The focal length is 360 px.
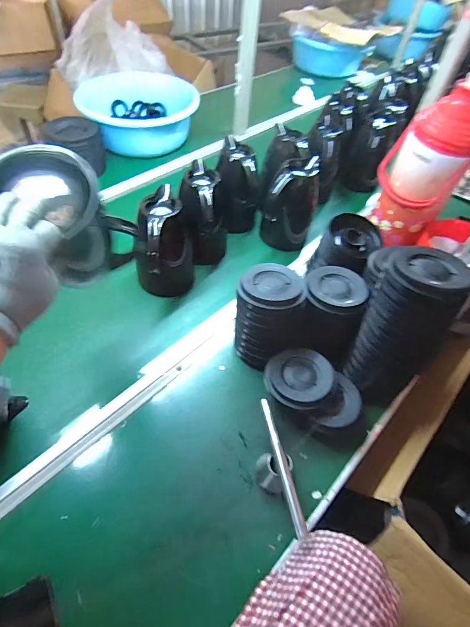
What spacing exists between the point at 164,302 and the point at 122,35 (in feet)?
4.800

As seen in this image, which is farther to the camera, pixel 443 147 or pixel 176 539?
pixel 443 147

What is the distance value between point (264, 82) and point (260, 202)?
54.70 inches

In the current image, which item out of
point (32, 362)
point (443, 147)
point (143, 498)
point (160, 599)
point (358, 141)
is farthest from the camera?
point (358, 141)

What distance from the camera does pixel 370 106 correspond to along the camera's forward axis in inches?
45.84

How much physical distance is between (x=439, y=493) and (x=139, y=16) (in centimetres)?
276.0

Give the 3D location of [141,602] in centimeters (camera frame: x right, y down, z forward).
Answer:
(-12.2, 37.8, 46.9)

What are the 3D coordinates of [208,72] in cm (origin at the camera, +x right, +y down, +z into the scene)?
(-13.1, -119.8, 178.8)

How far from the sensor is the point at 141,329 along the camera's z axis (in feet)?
2.445

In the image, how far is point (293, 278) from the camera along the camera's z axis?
64.5 centimetres

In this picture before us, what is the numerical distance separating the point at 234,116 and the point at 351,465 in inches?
44.94

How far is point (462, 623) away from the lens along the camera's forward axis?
1.723ft

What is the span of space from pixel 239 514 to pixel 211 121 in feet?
3.843

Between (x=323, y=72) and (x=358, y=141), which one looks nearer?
(x=358, y=141)

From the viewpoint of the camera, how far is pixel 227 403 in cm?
65.5

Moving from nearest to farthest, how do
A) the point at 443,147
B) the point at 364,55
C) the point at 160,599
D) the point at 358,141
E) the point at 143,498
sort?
the point at 160,599 → the point at 143,498 → the point at 443,147 → the point at 358,141 → the point at 364,55

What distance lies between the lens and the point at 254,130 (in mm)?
1270

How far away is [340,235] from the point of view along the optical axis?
749 millimetres

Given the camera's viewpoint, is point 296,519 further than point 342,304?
No

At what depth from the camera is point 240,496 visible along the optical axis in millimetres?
562

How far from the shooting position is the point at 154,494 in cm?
54.7

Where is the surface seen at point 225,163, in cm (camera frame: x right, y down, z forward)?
(-2.2, -34.4, 82.5)

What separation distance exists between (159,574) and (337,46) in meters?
2.048
